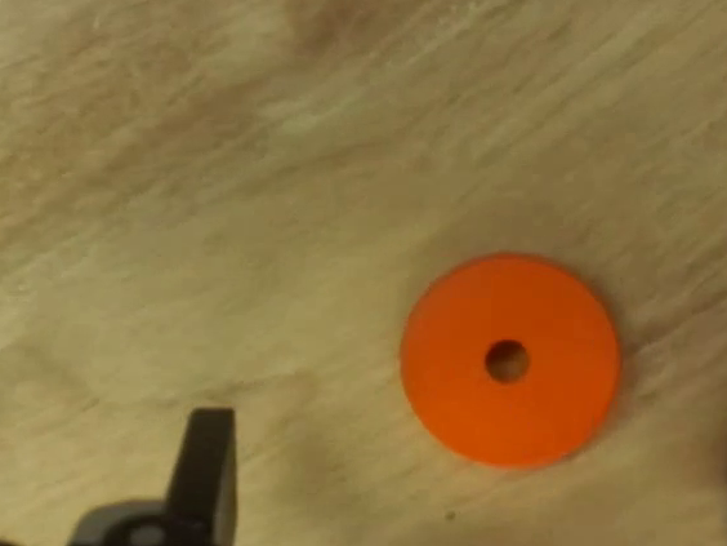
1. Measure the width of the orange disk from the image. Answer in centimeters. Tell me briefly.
A grasp on the orange disk requires a jaw opening of about 3.7 cm.
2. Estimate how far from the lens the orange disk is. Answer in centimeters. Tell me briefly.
Relative to the camera, the orange disk sits at a depth of 16.1 cm.
